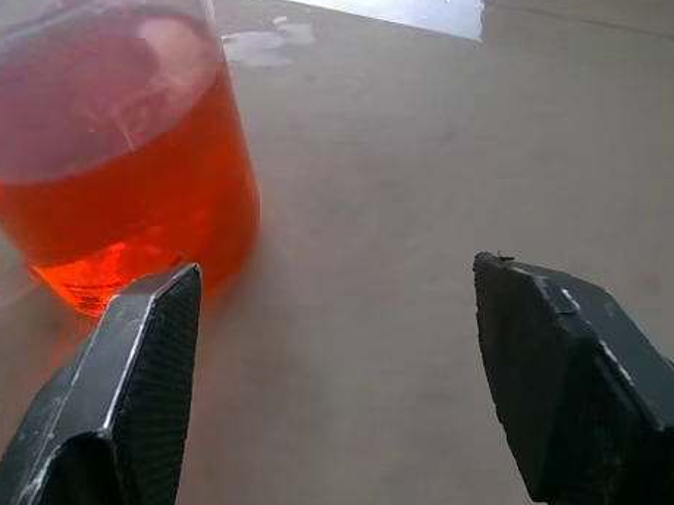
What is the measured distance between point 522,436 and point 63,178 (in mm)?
111

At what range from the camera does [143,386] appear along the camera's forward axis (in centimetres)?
6.6

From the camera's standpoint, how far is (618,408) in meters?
0.067

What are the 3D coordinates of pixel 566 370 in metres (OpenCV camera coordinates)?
(0.027, 0.014, 0.073)

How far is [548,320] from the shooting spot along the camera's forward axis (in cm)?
7.8

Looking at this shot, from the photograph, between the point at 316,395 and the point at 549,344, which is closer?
the point at 549,344

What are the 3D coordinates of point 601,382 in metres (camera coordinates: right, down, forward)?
(0.030, 0.015, 0.069)

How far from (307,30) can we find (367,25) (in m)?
0.028

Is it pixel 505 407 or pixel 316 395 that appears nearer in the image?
pixel 505 407

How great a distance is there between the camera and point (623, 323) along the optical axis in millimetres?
73

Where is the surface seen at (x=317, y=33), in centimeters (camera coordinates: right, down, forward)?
(-0.9, -10.3, 27.3)

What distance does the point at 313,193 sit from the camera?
21.5 centimetres

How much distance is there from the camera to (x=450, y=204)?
0.674 ft

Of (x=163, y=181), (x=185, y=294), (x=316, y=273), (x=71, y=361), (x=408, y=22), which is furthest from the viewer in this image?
(x=408, y=22)

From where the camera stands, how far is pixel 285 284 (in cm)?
19.2

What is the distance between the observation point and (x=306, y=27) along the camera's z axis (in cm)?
27.6

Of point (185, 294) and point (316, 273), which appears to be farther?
point (316, 273)

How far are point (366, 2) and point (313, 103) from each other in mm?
74

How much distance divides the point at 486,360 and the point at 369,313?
0.081m

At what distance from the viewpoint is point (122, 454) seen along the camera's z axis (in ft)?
0.196

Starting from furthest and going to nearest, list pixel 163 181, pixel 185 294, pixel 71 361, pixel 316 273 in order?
pixel 316 273 > pixel 163 181 > pixel 185 294 > pixel 71 361

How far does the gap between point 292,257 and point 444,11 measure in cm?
14.9

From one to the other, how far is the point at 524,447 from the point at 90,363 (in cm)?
5.9
